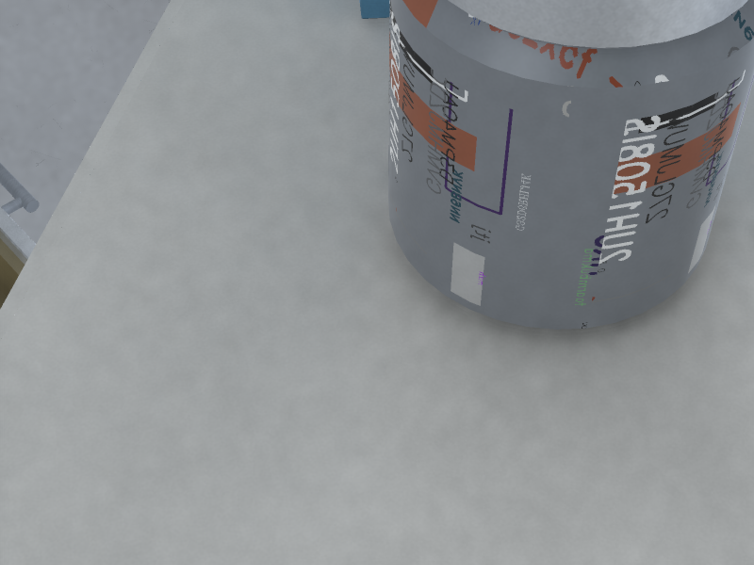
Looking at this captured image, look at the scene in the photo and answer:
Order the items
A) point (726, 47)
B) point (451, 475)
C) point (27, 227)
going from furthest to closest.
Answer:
point (27, 227) → point (451, 475) → point (726, 47)

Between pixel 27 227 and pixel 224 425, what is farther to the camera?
pixel 27 227

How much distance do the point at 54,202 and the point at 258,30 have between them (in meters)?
0.841

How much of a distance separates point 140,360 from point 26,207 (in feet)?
2.339

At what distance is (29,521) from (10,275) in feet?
2.239

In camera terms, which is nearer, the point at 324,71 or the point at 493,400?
the point at 493,400

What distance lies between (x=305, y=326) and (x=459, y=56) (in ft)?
0.279

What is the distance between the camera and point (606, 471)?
0.944 feet

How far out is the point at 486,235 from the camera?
0.288 meters

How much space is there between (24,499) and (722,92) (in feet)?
0.549

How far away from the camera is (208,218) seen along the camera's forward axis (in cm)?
33.6

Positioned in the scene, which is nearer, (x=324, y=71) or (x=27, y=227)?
(x=324, y=71)

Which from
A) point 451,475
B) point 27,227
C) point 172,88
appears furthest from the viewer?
point 27,227

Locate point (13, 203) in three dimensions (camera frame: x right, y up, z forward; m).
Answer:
(-0.270, 0.058, 0.987)

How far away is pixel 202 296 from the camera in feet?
1.048

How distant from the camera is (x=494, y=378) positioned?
0.997 feet

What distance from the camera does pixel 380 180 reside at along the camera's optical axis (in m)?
0.344

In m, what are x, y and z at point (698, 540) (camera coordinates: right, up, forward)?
(0.067, -0.054, 0.277)

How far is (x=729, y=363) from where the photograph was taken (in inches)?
12.07

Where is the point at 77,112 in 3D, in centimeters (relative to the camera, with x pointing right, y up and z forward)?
(-28.4, 16.1, 126.1)

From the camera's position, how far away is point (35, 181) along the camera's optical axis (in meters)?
1.203

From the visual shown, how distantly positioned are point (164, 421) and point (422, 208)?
0.245ft

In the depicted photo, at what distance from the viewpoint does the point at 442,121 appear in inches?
10.73
